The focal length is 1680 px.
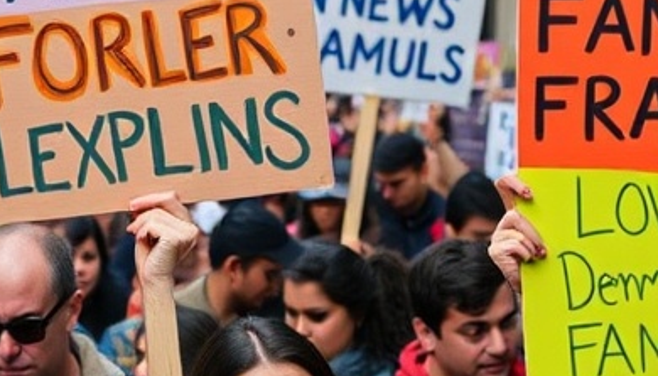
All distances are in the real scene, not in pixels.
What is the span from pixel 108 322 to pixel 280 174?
417 centimetres

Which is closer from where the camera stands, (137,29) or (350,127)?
(137,29)

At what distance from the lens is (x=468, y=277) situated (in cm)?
456

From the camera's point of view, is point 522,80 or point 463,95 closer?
point 522,80

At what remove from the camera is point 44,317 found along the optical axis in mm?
4268

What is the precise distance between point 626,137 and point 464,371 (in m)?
1.31

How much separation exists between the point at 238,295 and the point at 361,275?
1034 mm

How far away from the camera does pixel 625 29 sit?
347 centimetres

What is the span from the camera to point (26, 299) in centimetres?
425

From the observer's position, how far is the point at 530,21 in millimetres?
3382

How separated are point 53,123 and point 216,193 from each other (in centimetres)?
38

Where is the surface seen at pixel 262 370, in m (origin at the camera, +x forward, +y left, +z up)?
(3.52, 0.14, -0.38)

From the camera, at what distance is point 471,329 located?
457cm

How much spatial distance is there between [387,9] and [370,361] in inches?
82.8

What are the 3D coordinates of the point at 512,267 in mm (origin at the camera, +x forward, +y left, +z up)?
(3285, -349, -151)

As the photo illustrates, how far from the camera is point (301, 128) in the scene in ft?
11.6

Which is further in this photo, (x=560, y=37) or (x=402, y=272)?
(x=402, y=272)

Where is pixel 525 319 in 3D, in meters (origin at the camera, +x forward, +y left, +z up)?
(3.25, -0.37, -0.25)

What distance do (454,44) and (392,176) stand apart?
1362mm

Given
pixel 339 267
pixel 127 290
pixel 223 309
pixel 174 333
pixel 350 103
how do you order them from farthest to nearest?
pixel 350 103, pixel 127 290, pixel 223 309, pixel 339 267, pixel 174 333

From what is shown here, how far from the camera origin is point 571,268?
330 centimetres

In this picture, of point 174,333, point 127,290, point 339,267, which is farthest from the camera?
point 127,290

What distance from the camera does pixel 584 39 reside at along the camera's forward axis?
343 centimetres
